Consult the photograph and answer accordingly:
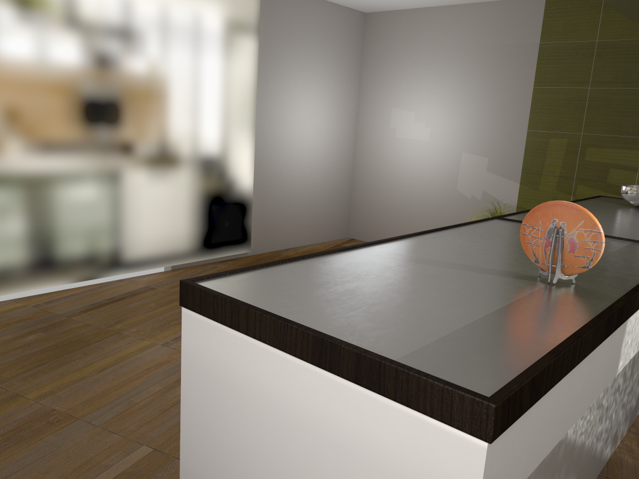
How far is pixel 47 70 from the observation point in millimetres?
4028

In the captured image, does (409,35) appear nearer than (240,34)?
No

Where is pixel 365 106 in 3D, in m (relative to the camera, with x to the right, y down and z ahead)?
(0.57, -1.63, 6.77)

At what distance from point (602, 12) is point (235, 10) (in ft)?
10.9

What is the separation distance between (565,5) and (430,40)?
1427mm

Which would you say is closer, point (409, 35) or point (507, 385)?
point (507, 385)

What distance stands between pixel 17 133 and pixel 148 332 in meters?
1.73

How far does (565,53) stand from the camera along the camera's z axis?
5.20m

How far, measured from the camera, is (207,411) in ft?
3.60

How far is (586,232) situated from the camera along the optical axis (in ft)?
3.98

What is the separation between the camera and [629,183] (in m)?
4.98

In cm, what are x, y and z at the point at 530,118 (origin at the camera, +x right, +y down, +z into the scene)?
(209, -120, 549)

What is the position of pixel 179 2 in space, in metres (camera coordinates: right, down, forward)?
(-1.20, -2.02, 4.73)

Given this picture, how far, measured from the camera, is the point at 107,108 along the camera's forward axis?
4.42 meters

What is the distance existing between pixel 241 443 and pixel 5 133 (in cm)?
371

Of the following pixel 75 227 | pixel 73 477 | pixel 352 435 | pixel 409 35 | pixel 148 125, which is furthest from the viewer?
pixel 409 35

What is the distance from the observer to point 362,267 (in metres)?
1.31

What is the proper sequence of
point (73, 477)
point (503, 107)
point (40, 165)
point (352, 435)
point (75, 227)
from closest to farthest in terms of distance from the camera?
point (352, 435)
point (73, 477)
point (40, 165)
point (75, 227)
point (503, 107)

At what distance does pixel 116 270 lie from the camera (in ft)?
15.6

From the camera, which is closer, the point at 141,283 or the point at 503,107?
the point at 141,283

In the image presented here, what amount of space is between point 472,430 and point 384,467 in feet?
0.56

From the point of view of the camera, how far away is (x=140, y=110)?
15.2ft

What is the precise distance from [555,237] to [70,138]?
3948mm
